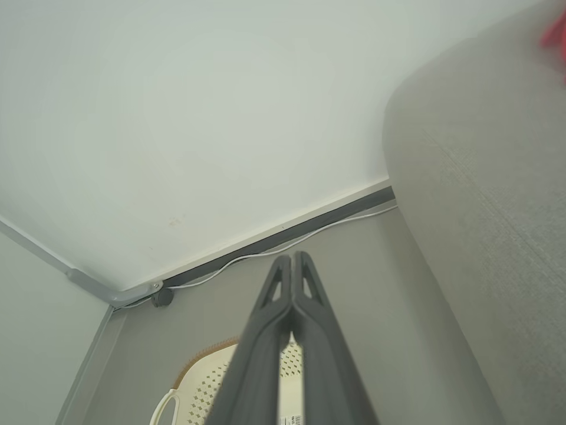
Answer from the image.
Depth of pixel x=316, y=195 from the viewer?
31.6 inches
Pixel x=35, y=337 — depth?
29.3 inches
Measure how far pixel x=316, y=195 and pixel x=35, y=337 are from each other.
33.6 inches
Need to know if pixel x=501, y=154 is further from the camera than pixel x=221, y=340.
Nope
